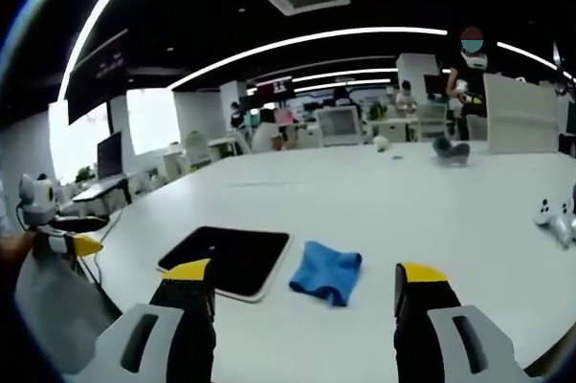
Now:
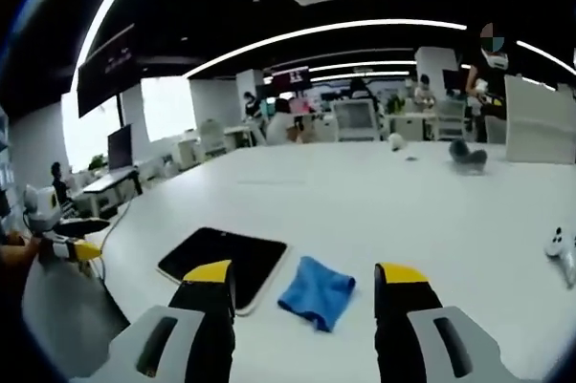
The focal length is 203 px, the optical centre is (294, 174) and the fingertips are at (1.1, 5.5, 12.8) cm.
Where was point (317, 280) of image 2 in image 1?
[324, 261]
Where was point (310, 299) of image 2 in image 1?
[321, 277]
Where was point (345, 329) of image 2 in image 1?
[359, 303]
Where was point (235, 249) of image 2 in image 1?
[239, 243]
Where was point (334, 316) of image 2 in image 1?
[347, 291]
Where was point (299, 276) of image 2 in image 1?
[307, 259]
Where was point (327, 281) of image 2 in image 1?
[334, 260]
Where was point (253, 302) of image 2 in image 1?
[263, 287]
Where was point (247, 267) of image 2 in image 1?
[253, 258]
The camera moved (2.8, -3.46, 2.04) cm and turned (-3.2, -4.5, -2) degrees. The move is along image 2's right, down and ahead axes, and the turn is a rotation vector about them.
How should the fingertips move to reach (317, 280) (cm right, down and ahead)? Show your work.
Match in image 1: (324, 261)
Lens distortion: too large to triangulate
Depth ≈ 23.5 cm
Right of the camera ≈ 3.0 cm
Down from the camera ≈ 13.7 cm
Offset = (right, down, depth) - fingertips = (3.0, 13.7, 23.5) - (1.1, 5.5, 12.8) = (1.9, 8.2, 10.7) cm
Is that point where the fingertips would close? no
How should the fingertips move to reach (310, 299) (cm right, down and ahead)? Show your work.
Match in image 1: (321, 277)
Lens distortion: too large to triangulate
Depth ≈ 20.8 cm
Right of the camera ≈ 1.9 cm
Down from the camera ≈ 14.9 cm
Offset = (right, down, depth) - fingertips = (1.9, 14.9, 20.8) - (1.1, 5.5, 12.8) = (0.8, 9.4, 8.0) cm
Is that point where the fingertips would close? no
